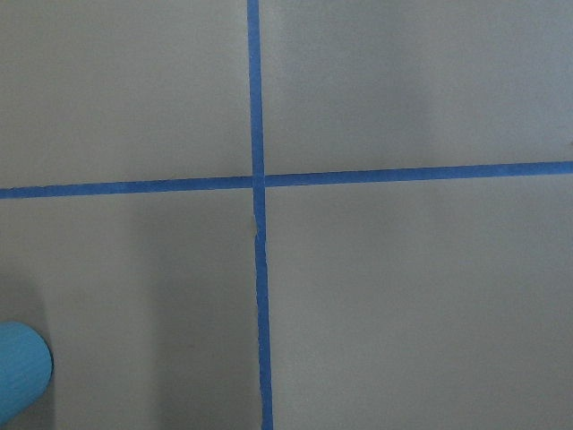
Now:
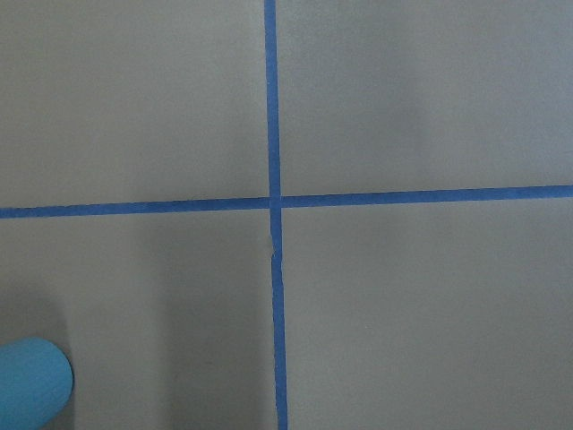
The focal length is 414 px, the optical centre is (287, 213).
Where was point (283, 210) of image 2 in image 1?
[266, 189]
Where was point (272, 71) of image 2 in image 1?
[255, 44]
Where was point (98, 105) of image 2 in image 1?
[74, 81]
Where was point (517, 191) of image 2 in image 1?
[509, 168]
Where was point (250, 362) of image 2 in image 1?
[233, 346]
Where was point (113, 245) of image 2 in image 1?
[91, 227]
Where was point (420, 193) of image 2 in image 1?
[408, 170]
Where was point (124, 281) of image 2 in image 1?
[104, 264]
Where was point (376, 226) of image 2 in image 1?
[363, 205]
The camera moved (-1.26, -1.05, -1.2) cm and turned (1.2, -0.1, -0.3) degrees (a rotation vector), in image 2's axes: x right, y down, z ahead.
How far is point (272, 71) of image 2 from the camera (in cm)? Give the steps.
Match in image 1: (255, 44)
Lens distortion: small
With the camera's turn undone = (255, 44) rotated by (-1.2, 0.1, 0.3) degrees = (257, 54)
Parallax in y = 54 - 71 = -17 px
Pixels from centre = 54 - 213 = -159 px
Depth = (focal length * move down - pixels from centre * move ahead) / parallax = (414 * (-1.05) - (-159) * (-1.2)) / (-17) = (-434.7 - 190.8) / (-17) = -625.5 / (-17) = 36.8 cm
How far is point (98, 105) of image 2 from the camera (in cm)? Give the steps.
Match in image 1: (74, 81)
Lens distortion: small
With the camera's turn undone = (74, 81) rotated by (-1.2, 0.1, 0.3) degrees = (77, 90)
Parallax in x = 77 - 98 = -21 px
Pixels from centre = 77 - 287 = -210 px
Depth = (focal length * move right - pixels from centre * move ahead) / parallax = (414 * (-1.26) - (-210) * (-1.2)) / (-21) = (-521.64 - 252) / (-21) = -773.64 / (-21) = 36.8 cm
